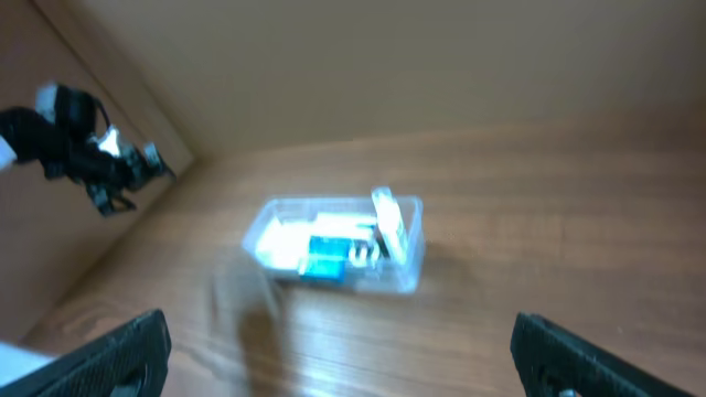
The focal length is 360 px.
Prompt: distance from camera to the surface at 86,320?
Response: 78.6 cm

Prompt: Is it the surface at 46,298 or the surface at 478,259 that's closer to the camera?
Response: The surface at 478,259

Prompt: Compute the depth of the surface at 511,145 in camera coordinates.
Response: 75.0 cm

Prompt: The surface at 148,156 — depth?
Response: 61.4 cm

